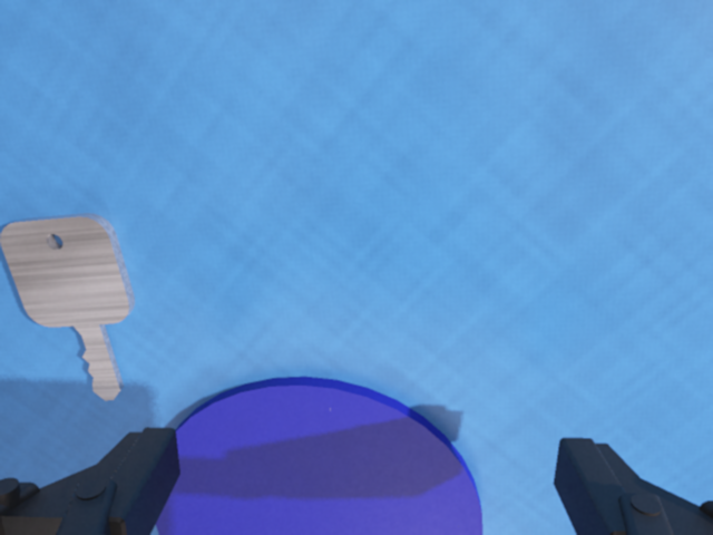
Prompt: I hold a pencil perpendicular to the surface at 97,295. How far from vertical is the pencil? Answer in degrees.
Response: 0

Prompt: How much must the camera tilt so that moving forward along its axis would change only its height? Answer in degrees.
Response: 23

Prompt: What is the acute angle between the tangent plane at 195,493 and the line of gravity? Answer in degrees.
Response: 90

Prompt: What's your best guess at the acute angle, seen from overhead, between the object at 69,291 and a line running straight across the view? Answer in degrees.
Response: 83

